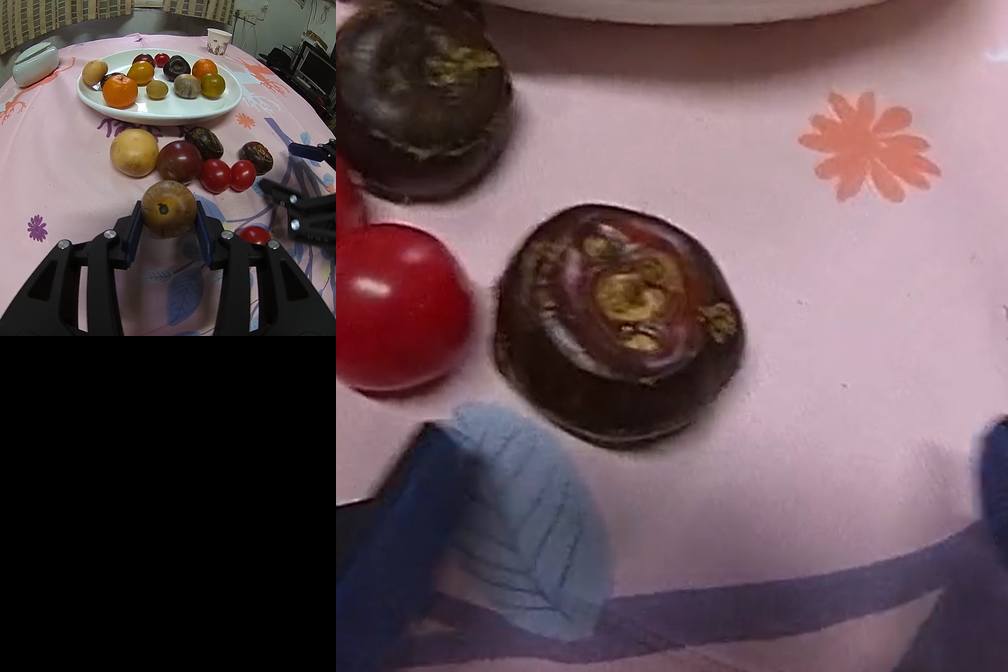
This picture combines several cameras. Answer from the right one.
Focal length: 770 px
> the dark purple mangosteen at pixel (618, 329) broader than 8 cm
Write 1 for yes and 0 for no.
0
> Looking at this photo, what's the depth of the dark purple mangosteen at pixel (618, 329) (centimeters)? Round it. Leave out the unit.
12
